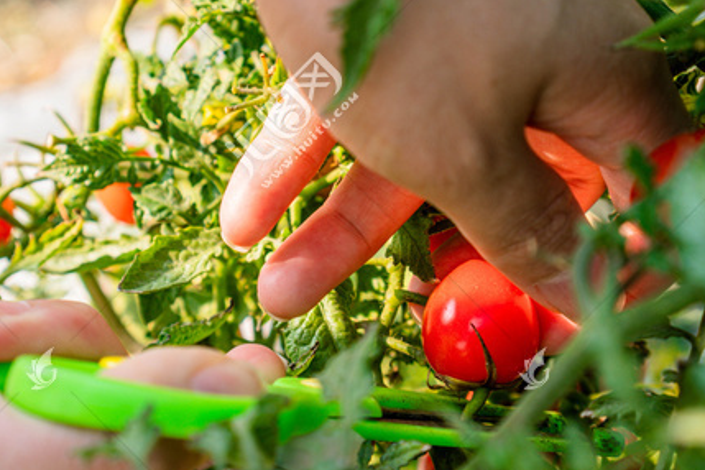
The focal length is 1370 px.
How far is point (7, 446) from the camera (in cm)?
27.5
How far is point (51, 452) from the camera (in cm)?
27.1
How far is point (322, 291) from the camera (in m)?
0.338
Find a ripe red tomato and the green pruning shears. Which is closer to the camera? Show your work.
Ripe red tomato: at (480, 326), depth ≈ 31.8 cm
Green pruning shears: at (199, 413), depth ≈ 25.0 cm
Compare the depths: 25.0 < 31.8
Closer: green pruning shears
